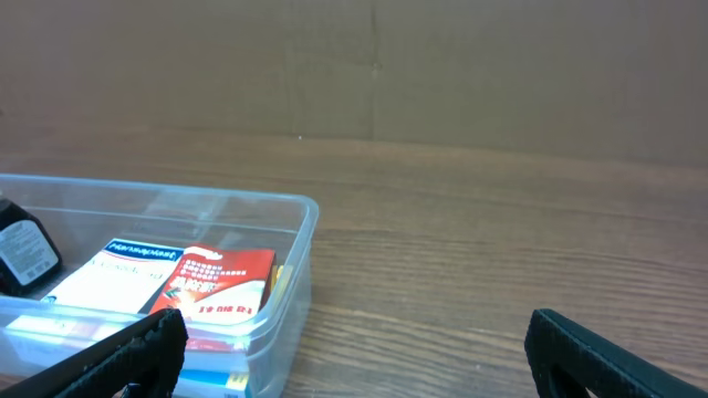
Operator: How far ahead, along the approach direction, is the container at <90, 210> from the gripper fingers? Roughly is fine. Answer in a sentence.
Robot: The fingertips would draw level with the container at <90, 210> after a forward move of 22 centimetres.
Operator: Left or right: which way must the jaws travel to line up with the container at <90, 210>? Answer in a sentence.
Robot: Relative to the end effector, the container at <90, 210> falls on the left.
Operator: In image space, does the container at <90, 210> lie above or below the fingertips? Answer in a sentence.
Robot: In the picture, the container at <90, 210> is above the fingertips.
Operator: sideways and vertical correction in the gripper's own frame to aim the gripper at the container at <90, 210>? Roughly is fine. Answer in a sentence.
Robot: In the gripper's own frame, pointing the fingers straight at the container at <90, 210> calls for a shift of 24 centimetres to the left and 8 centimetres down.
